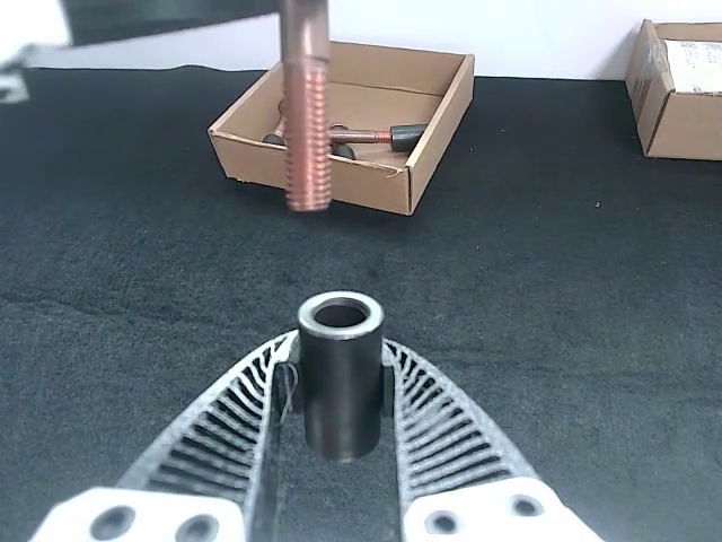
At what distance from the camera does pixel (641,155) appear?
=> approximately 36.7 centimeters
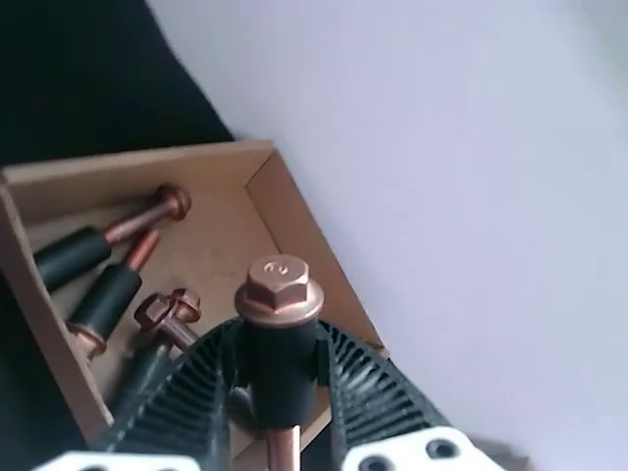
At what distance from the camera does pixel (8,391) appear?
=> approximately 16.7 centimeters
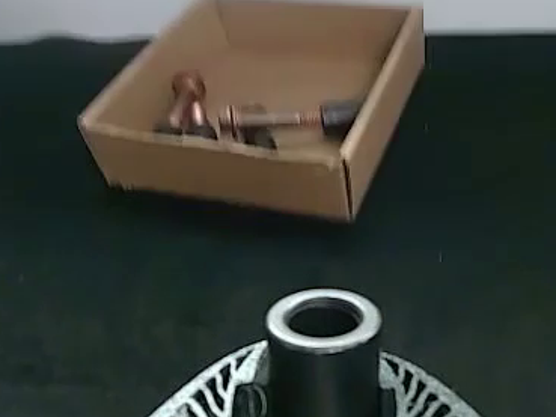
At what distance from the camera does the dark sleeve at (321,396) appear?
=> approximately 11.1 centimeters
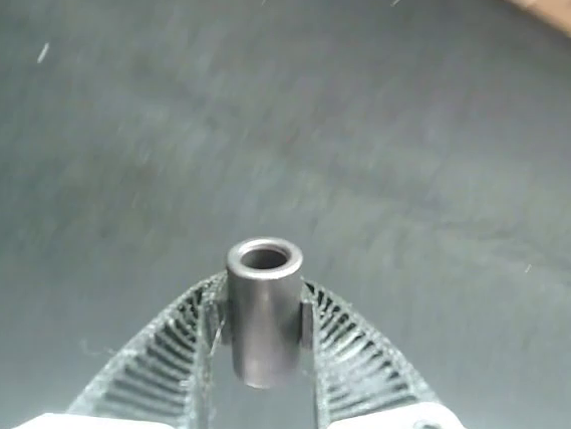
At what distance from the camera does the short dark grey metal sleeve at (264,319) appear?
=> approximately 11.6 centimeters
